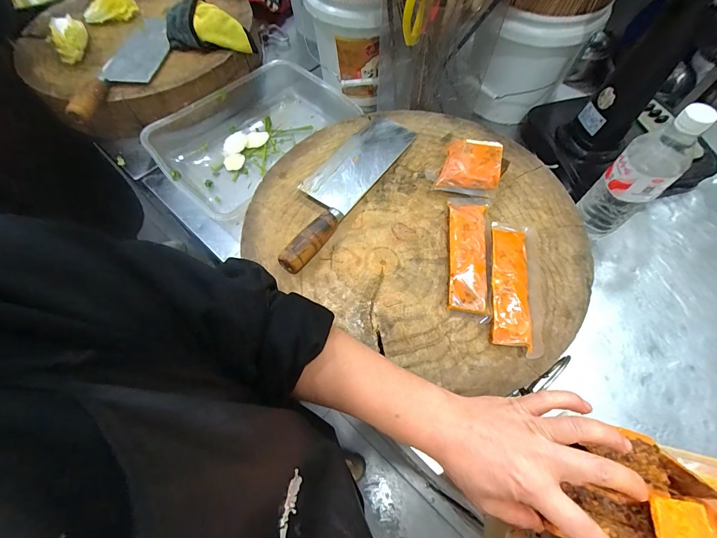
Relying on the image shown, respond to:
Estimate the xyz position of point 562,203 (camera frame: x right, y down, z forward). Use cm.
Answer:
(28.2, -9.0, 46.2)

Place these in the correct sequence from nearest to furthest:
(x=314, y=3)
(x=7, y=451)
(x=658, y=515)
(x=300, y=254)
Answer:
(x=7, y=451), (x=658, y=515), (x=300, y=254), (x=314, y=3)

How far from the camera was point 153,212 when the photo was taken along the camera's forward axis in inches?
25.71

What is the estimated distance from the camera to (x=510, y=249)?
1.354ft

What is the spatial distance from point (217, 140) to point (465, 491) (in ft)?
2.300

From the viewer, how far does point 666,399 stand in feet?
1.456

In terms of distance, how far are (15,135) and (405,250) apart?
71.0 centimetres

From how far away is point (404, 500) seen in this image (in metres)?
1.065

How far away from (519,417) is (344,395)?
141 millimetres

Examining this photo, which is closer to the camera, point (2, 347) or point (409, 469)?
point (2, 347)

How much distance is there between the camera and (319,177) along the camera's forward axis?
483mm

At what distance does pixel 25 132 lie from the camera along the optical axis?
0.588 meters

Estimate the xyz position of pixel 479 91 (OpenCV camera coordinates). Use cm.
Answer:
(21.0, -31.1, 58.1)

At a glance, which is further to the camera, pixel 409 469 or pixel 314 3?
pixel 409 469

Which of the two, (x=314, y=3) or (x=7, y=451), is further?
(x=314, y=3)

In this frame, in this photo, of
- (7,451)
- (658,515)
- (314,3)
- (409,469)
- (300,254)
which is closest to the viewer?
(7,451)

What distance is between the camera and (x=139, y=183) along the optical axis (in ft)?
2.132

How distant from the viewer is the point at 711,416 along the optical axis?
1.416 ft

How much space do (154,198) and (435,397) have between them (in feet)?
2.063

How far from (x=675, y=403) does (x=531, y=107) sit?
534mm

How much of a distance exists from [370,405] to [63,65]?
2.686ft

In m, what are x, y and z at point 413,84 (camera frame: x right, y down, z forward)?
(0.091, -0.304, 0.550)

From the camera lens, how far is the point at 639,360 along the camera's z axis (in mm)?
467
